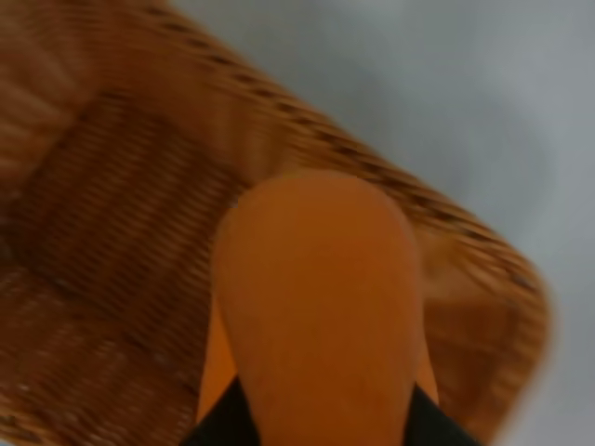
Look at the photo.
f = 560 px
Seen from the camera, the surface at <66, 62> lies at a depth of 34.6 centimetres.
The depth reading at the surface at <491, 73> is 32.7 centimetres.
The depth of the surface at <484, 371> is 30.5 centimetres.
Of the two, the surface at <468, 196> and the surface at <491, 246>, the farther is the surface at <468, 196>.
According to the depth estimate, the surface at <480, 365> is 30.5 centimetres from the camera.
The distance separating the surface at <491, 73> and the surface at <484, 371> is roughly 16.8 centimetres.
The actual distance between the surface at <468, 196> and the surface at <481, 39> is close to 9.3 centimetres.
